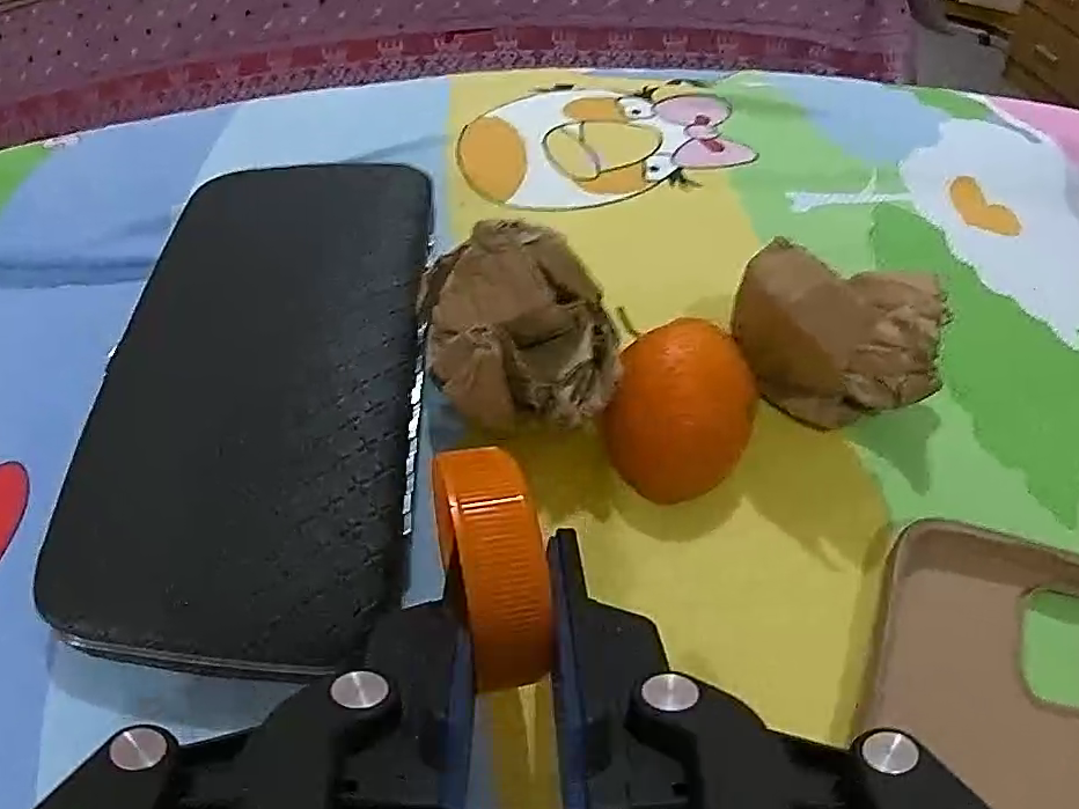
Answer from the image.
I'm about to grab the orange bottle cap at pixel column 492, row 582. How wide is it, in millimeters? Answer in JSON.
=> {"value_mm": 13}
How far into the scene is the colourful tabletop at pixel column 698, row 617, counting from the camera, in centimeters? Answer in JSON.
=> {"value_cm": 13.5}
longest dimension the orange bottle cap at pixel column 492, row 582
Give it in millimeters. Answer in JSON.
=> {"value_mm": 36}
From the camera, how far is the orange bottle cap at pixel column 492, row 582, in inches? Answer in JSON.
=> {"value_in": 3.6}
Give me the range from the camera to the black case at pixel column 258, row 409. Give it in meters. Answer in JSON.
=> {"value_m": 0.153}
